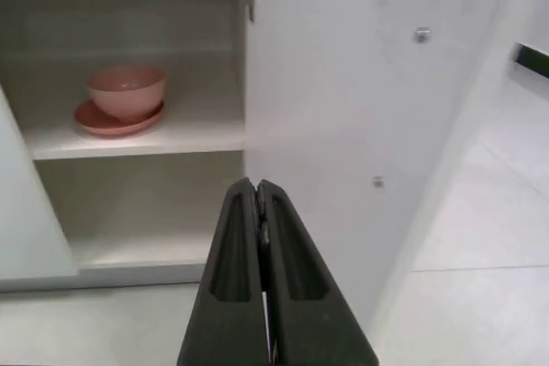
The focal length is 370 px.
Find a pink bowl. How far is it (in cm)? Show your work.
Position in the image: (138, 94)
Opposite edges: (89, 94), (163, 94)
Apparent size = 163 - 89 = 74 px
Physical size ~ 12.5 cm
Depth = focal length * physical size / apparent size = 370 * 12.5 / 74 = 62.5 cm
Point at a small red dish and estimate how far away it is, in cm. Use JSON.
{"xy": [99, 123], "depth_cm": 64.9}
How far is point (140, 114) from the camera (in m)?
0.65
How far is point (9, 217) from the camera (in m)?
0.67
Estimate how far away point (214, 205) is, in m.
0.89
